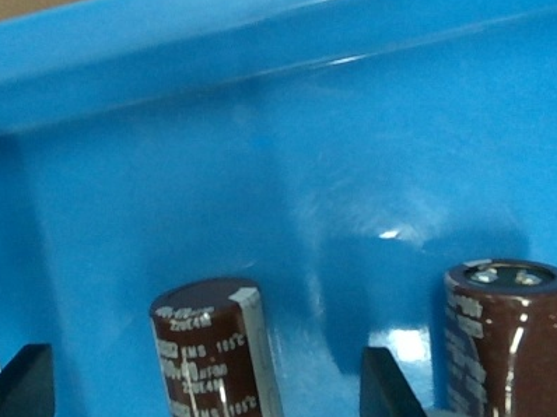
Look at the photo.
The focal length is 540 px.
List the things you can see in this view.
Two brown capacitors, a blue tray and the dark tips of a gripper are in view.
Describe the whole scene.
Two brown cylindrical capacitors with pale printed markings are in what looks like a shiny blue plastic tray. Dark gripper fingertips show at the bottom of the view, and bright reflections and soft shadows fall on the blue surface.
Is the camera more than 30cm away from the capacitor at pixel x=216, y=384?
nope
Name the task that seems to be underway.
Picking up a capacitor
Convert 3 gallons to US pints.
3 US gallons is equal to 24 US pints.
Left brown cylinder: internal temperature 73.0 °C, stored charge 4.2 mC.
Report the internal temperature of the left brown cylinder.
73.0 °C
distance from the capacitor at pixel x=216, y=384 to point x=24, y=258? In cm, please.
7.1cm
